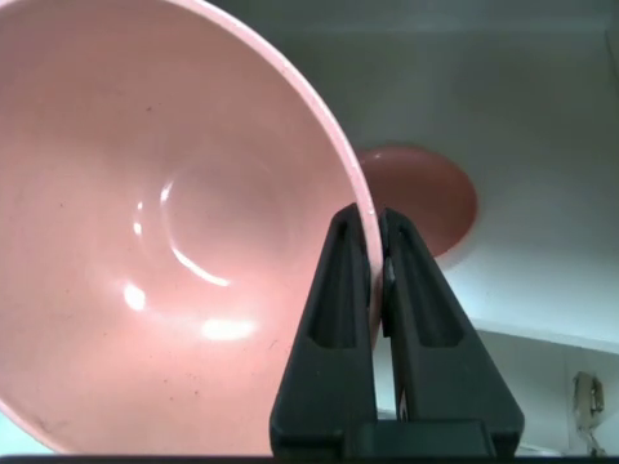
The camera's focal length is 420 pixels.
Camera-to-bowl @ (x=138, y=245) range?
I'd estimate 17.8 centimeters.

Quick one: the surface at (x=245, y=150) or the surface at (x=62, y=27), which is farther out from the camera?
My answer is the surface at (x=245, y=150).

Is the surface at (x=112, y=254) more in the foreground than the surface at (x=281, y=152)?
No

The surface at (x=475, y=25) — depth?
I'd say 56.1 centimeters.

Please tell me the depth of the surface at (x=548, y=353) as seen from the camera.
Somewhere near 52.0 centimeters.

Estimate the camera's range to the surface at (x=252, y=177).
Close to 16.4 centimeters.

